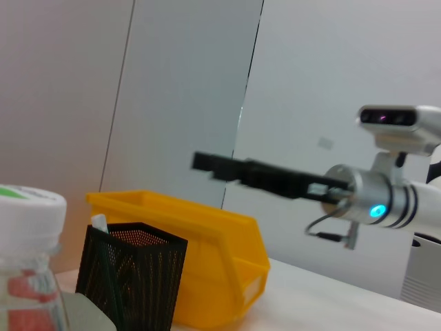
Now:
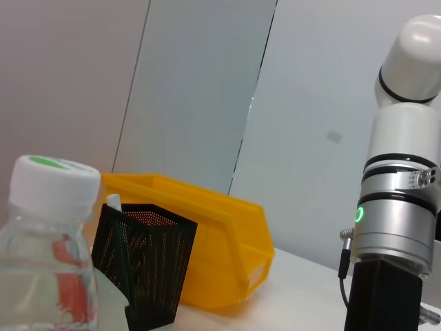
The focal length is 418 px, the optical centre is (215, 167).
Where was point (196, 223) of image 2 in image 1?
[186, 241]
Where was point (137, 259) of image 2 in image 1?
[125, 282]
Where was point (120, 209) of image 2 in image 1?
[106, 230]
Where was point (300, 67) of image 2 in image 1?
[288, 75]
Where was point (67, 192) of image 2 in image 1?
[27, 224]
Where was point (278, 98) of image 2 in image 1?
[267, 107]
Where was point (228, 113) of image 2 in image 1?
[217, 124]
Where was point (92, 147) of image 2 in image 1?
[78, 166]
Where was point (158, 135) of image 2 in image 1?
[146, 150]
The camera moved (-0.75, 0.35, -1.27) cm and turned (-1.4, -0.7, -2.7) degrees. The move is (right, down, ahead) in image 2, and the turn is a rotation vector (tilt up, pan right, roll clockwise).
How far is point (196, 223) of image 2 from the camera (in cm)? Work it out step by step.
In image 1: (186, 241)
Lens distortion: small
Without the rotation = (186, 241) rotated by (1.4, 0.7, 2.7) degrees = (188, 229)
Parallax in x = 188 - 196 = -8 px, too small to triangulate
Estimated depth ≈ 43.7 cm
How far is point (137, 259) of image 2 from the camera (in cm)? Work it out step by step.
In image 1: (125, 282)
Lens distortion: small
Without the rotation = (125, 282) rotated by (1.4, 0.7, 2.7) degrees = (126, 267)
Parallax in x = 126 - 137 = -11 px
Pixels from centre = 126 - 215 = -89 px
Depth = (focal length * move right - pixels from centre * move ahead) / parallax = (418 * (-0.75) - (-89) * (-1.27)) / (-11) = (-313.5 - 113.03) / (-11) = -426.53 / (-11) = 38.8 cm
